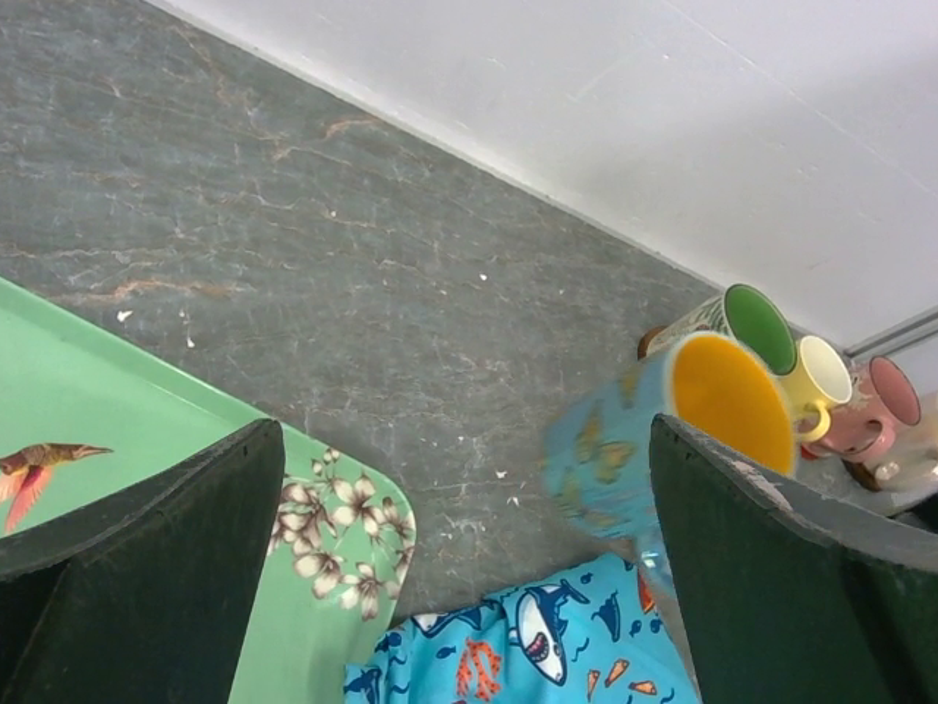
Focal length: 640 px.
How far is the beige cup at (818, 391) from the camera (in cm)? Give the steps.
True span ≈ 9.6 cm
Opposite edges: (801, 339), (830, 427)
Span in pixels = √((830 − 801)² + (427 − 339)²) = 93 px
Distance = focal length × true span / span in pixels = 640 × 9.6 / 93 = 66.1 cm
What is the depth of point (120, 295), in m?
0.448
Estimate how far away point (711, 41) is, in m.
0.601
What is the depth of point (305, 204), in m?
0.564
